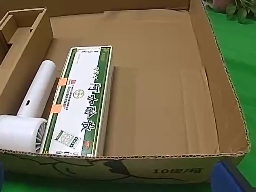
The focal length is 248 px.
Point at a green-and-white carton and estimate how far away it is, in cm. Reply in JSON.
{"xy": [83, 101], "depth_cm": 27.2}
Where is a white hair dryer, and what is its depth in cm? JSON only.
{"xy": [27, 113], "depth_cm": 27.1}
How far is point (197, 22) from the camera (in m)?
0.376
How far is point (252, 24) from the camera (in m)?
0.811
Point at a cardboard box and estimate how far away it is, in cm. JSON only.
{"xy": [201, 69], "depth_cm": 33.3}
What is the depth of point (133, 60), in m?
0.363
